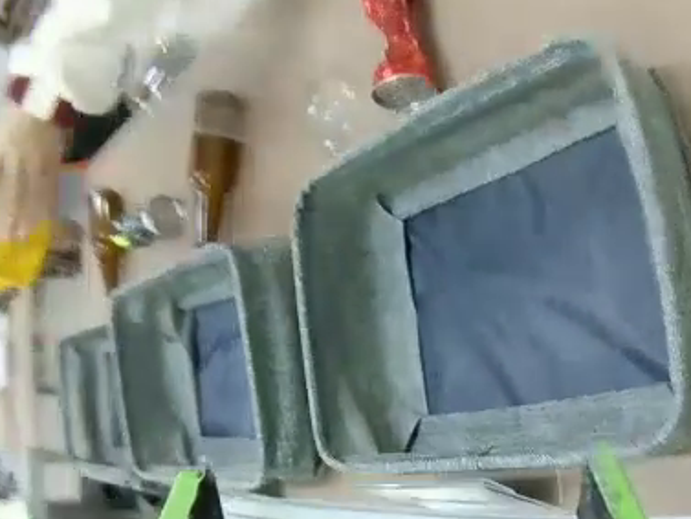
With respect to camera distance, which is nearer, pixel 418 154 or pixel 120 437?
pixel 418 154

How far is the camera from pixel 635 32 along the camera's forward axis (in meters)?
0.392

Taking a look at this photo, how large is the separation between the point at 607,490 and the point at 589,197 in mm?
321

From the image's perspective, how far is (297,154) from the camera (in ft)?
2.236

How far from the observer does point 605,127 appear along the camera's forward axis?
1.283ft

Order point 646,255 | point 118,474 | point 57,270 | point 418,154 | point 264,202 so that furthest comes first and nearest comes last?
point 57,270 > point 118,474 > point 264,202 > point 418,154 > point 646,255

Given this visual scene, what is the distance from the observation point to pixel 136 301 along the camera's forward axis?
77.7 centimetres

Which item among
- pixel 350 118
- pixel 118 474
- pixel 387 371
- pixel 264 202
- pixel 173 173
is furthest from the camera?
pixel 173 173

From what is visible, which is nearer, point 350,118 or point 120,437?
point 350,118

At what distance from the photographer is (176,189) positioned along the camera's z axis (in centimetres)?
91.2

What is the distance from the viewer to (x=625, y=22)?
1.308 feet

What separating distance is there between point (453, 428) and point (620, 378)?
0.143 meters

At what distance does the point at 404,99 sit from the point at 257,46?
30.9 cm

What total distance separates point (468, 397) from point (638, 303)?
0.153 m

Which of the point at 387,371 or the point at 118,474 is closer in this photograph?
the point at 387,371

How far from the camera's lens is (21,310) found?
2.408 m

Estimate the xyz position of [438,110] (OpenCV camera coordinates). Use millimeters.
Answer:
(58, -94, 410)

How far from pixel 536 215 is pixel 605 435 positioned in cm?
15.5

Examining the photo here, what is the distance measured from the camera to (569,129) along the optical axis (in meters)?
0.414

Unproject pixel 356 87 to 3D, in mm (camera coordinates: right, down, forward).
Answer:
(9, -164, 617)

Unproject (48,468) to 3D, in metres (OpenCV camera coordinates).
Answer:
(-1.151, 0.781, 2.294)

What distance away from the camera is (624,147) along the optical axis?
38.2cm

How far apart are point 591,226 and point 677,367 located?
14.2cm
